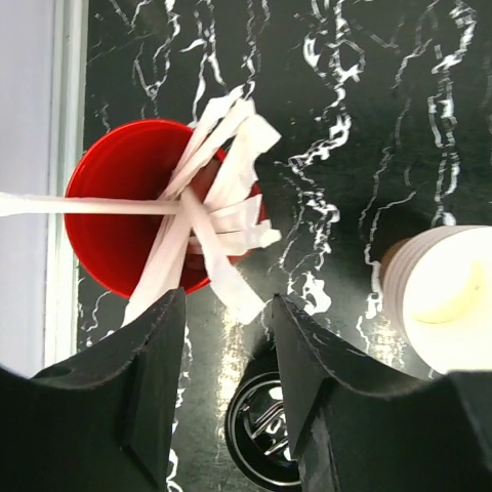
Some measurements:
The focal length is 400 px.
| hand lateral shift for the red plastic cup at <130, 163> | left by 74 mm |
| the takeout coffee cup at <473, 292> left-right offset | right by 166 mm |
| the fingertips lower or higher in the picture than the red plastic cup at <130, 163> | lower |
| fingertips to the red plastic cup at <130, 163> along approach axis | 147 mm |
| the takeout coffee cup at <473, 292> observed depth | 275 mm |
